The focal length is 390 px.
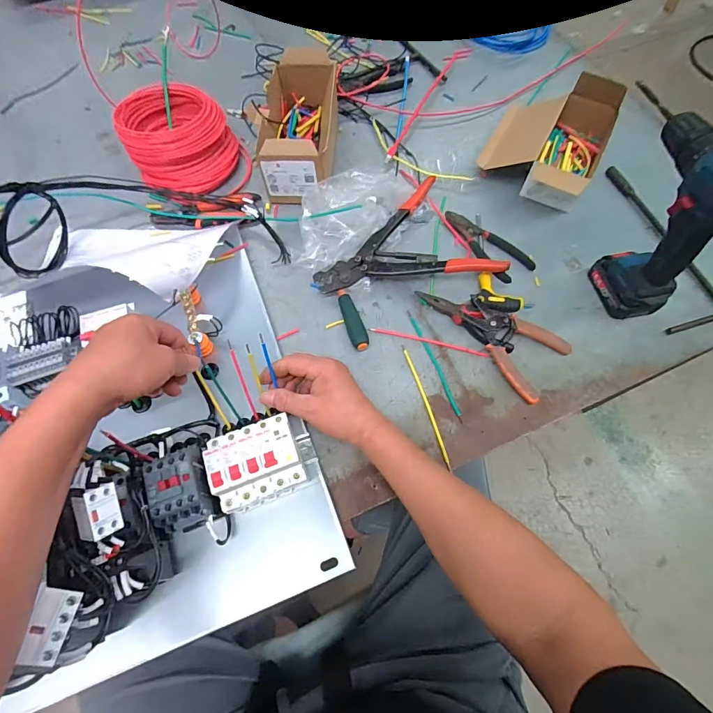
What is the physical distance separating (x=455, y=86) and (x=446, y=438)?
2.271 feet

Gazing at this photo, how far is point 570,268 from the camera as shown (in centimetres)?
59.1

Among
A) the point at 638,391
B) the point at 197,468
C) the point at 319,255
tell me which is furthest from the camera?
the point at 638,391

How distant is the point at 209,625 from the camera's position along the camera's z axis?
0.399 metres

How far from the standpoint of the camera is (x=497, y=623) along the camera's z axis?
1.147 ft

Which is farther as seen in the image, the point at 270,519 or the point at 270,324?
the point at 270,324

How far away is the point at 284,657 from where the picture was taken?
531mm

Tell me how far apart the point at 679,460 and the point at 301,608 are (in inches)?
42.55

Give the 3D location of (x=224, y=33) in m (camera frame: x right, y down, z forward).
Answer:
(-0.272, -0.667, 0.812)

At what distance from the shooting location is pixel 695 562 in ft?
3.253

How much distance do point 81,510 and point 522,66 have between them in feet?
3.357

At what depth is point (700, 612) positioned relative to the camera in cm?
95.4

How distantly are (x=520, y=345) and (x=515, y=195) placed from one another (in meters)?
0.280

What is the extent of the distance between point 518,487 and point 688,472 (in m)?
0.476

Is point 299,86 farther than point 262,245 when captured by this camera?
Yes

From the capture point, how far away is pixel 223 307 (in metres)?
0.577

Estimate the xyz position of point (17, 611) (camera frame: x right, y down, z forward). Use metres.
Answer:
(-0.206, 0.154, 0.238)

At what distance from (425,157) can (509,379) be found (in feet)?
1.403

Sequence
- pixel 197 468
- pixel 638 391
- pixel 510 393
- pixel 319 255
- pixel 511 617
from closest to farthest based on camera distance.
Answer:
pixel 511 617
pixel 197 468
pixel 510 393
pixel 319 255
pixel 638 391

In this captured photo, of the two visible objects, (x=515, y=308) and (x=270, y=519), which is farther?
(x=515, y=308)

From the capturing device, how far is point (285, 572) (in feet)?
1.380

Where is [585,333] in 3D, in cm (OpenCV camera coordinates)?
(31.7, -3.2, 54.4)

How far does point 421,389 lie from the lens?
0.510 metres
